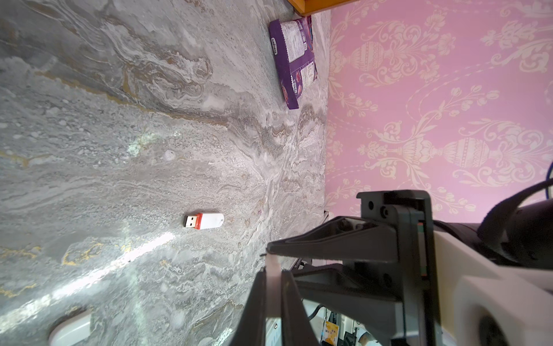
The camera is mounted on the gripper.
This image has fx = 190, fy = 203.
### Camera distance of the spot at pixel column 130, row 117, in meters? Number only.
0.163

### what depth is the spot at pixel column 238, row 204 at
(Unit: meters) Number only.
0.294

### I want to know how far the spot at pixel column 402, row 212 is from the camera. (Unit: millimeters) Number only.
125

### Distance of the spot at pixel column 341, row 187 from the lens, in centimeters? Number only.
75.2

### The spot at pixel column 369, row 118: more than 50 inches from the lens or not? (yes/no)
No.

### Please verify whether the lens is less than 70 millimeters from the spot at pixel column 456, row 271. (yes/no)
No.

